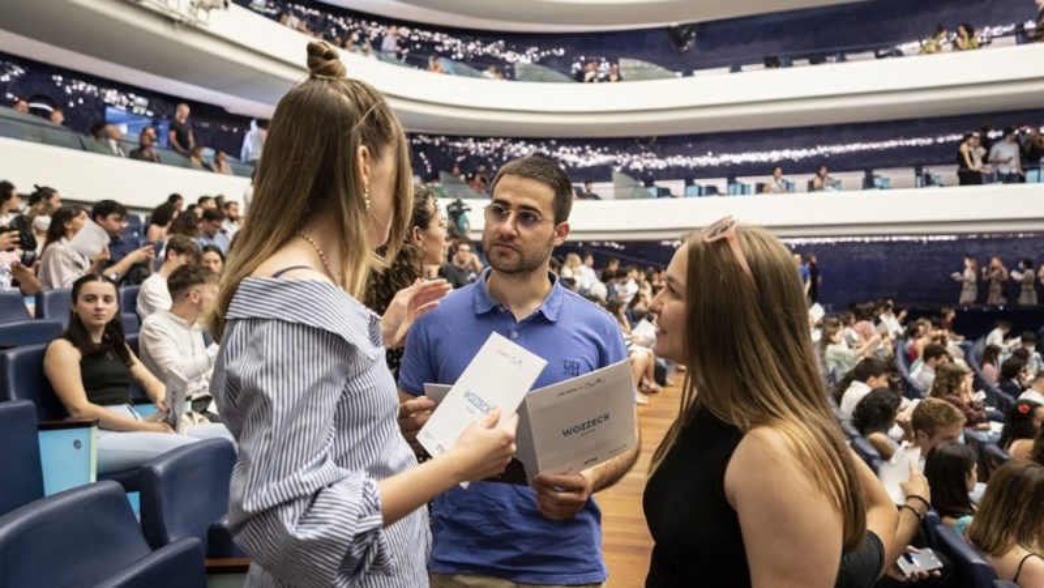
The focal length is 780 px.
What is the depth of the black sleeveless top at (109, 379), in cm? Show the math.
Edges: (106, 352), (106, 406)
Actual size ≈ 23.6 cm
Apparent size = 406 - 352 = 54 px
Depth = focal length · actual size / apparent size = 780 · 23.6 / 54 = 340.9 cm
